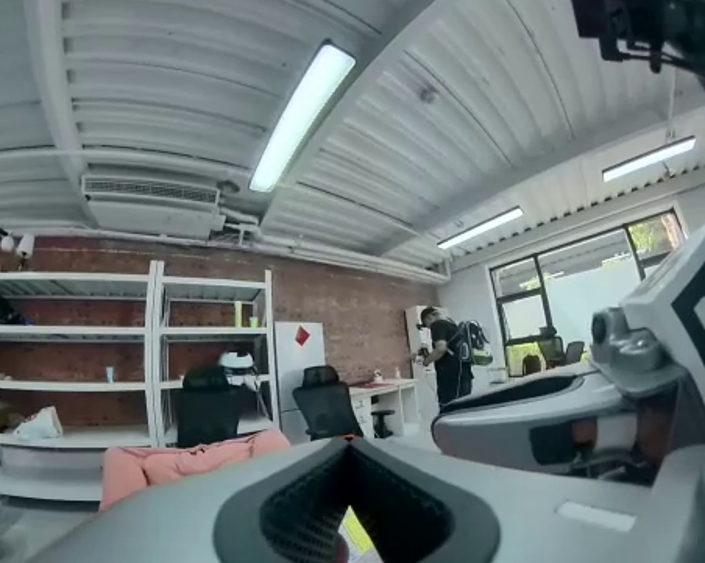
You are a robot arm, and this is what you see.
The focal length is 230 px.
- Which of the chair located at 159,467 or the spot at pixel 345,429 is the shorter distance from the camera?
- The chair located at 159,467.
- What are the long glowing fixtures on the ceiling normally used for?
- Lighting the room
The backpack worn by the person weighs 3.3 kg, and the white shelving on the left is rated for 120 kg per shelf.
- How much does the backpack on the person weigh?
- The backpack weighs 3.3 kg.
- What is the distance between the spot at pixel 345,429 and the spot at pixel 141,219, measured point to point? Round it.
- 9 ft.
- Compute the depth of the spot at pixel 485,276 in camera coordinates. Round it.
- 14 ft.
- Quick one: how much further out is the spot at pixel 517,297 than the spot at pixel 261,297? Round it.
- 5 ft.
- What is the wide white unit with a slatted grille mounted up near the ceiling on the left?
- It is an air conditioning unit.
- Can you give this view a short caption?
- Workshop room with shelves and a brick wall
